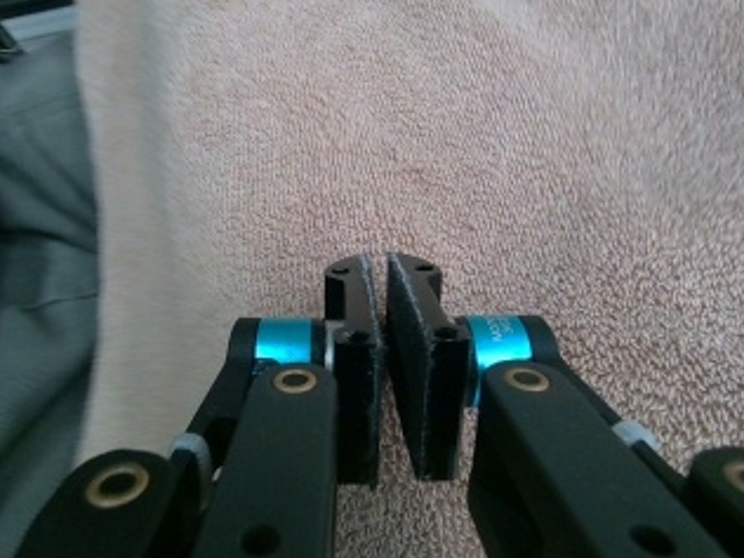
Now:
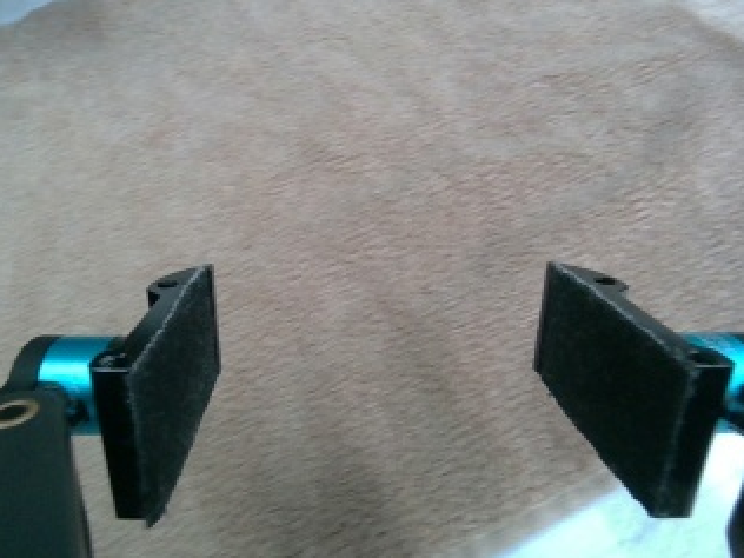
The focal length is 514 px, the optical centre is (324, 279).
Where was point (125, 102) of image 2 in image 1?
out of view
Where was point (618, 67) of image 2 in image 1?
out of view
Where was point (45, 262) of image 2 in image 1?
[297, 120]
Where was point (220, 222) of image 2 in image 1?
[525, 107]
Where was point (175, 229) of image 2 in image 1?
[465, 106]
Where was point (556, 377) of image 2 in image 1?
on the gripper
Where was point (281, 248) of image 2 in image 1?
[615, 153]
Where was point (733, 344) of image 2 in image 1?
on the gripper
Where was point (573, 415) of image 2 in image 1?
on the gripper
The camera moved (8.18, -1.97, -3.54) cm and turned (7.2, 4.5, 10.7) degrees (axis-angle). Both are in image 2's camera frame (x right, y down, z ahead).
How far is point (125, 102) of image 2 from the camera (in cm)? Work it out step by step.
Match in image 1: out of view, so can't triangulate
Depth ≈ 25.6 cm
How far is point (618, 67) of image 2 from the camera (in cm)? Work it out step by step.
Match in image 1: out of view, so can't triangulate
Depth ≈ 22.8 cm
